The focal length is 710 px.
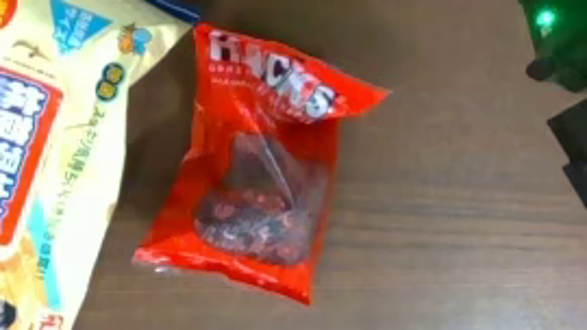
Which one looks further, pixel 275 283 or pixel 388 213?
pixel 388 213

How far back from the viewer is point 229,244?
365 mm

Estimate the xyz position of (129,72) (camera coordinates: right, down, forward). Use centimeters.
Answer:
(-8.4, -4.7, 35.5)

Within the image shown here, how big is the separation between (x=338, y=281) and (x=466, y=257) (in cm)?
8.7

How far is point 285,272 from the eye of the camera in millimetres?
390

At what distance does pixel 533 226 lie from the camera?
0.476m

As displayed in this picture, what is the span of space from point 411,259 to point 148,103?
0.188m

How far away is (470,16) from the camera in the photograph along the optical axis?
1.484ft

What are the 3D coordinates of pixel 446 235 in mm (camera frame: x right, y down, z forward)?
(95, 43, 456)

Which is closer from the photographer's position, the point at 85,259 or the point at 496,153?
the point at 85,259

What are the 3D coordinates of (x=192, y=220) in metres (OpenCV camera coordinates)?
(-0.052, 0.027, 0.358)

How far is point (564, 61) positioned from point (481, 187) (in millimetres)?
210

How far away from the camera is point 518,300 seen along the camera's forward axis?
0.475 m

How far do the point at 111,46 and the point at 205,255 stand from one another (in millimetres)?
116

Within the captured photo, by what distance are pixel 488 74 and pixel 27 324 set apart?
12.25 inches

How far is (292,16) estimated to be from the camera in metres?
0.415

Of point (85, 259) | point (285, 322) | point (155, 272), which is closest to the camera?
point (85, 259)

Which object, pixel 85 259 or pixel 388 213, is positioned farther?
pixel 388 213

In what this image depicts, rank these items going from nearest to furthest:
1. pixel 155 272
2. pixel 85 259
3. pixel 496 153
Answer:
pixel 85 259 → pixel 155 272 → pixel 496 153

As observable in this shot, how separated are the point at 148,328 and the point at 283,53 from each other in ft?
0.564

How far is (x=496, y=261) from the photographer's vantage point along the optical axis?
1.537 ft

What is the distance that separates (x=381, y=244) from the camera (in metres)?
0.442

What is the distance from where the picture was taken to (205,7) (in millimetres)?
398
